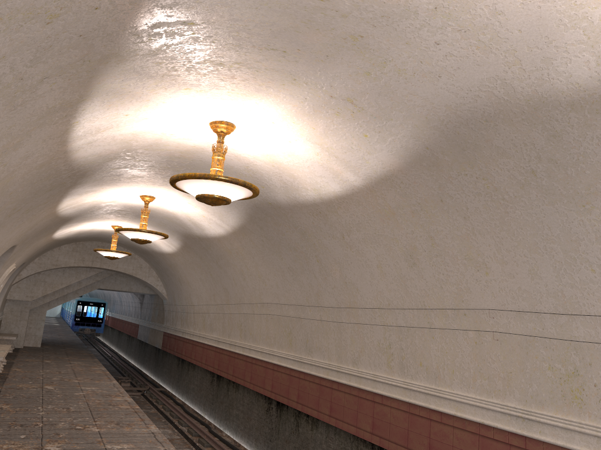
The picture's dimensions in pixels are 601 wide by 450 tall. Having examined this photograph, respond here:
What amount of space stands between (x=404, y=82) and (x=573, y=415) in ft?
10.8

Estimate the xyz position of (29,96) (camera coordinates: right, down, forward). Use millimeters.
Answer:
(-1890, -897, 3624)

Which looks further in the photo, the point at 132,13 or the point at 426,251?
the point at 426,251

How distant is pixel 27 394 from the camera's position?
1006 cm

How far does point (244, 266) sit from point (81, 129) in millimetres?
6505

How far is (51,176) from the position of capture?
657cm

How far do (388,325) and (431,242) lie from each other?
5.69 ft

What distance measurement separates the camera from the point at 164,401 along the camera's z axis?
15.7 m

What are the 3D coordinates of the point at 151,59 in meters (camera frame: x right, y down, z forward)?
(-1.15, -1.28, 4.03)

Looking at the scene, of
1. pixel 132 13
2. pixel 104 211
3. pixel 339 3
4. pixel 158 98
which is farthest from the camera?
pixel 104 211

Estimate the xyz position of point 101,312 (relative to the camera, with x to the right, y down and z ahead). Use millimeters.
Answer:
(-14168, 6257, 37117)

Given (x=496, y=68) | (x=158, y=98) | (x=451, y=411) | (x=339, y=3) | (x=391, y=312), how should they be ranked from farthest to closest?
1. (x=391, y=312)
2. (x=451, y=411)
3. (x=158, y=98)
4. (x=496, y=68)
5. (x=339, y=3)

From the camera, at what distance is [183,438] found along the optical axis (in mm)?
12368

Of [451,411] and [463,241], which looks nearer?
[463,241]

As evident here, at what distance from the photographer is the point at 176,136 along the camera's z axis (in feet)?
21.1

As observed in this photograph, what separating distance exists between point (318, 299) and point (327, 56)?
209 inches

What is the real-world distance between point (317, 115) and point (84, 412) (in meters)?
6.87

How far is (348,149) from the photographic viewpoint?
225 inches

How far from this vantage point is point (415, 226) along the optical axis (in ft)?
19.6

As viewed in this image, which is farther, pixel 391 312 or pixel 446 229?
pixel 391 312

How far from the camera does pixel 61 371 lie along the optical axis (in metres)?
13.6

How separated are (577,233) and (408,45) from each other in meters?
2.11

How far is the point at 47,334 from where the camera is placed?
26879mm
